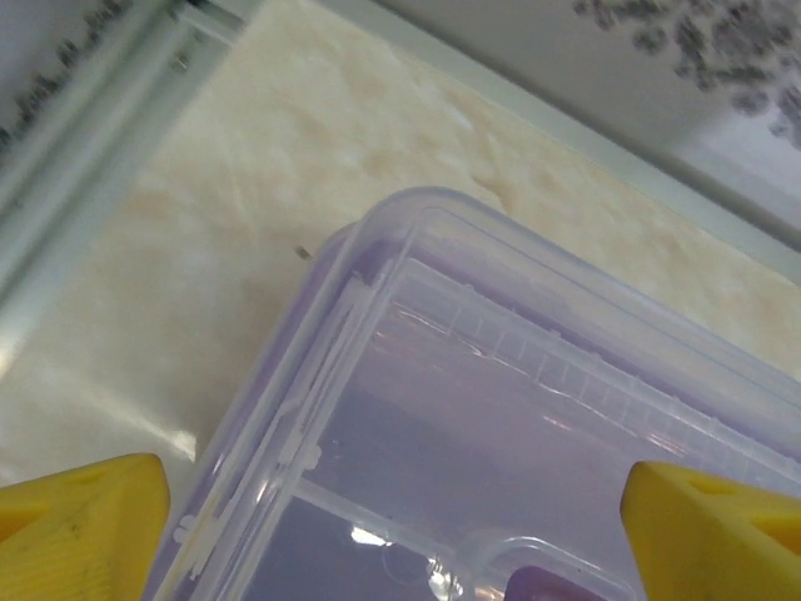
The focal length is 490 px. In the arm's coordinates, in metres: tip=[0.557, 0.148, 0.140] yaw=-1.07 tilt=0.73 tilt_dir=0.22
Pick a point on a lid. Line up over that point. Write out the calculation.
Lid: at (441, 425)
Going straight down, the gripper lands at: (326, 453)
Offset right in the image ≈ 0.050 m
Offset up in the image ≈ 0.012 m
Image right, in the arm's axes = (cos(yaw), sin(yaw)) = (cos(-1.07), sin(-1.07)) = (0.480, -0.877)
Image up, in the arm's axes = (-sin(yaw), cos(yaw)) = (0.877, 0.480)
Move = offset right · image right + offset up · image up = 0.050 · (0.480, -0.877) + 0.012 · (0.877, 0.480) = (0.035, -0.038) m
Target = tip + move = (0.557, 0.148) + (0.035, -0.038) = (0.592, 0.110) m
Distance to move = √(0.035² + (-0.038)²) = 0.052 m
Lined up already (within 0.02 m)? 0.052 ≥ 0.02, so no
